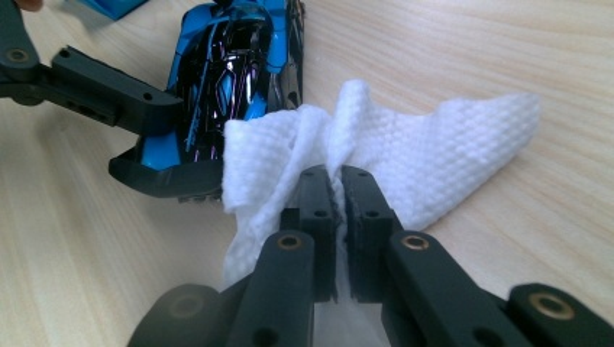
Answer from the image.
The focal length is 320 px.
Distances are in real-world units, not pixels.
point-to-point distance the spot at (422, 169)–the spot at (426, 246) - 4cm
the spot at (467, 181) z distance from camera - 10cm
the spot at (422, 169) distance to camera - 10cm
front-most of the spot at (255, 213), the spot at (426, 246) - the spot at (426, 246)
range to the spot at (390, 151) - 11cm
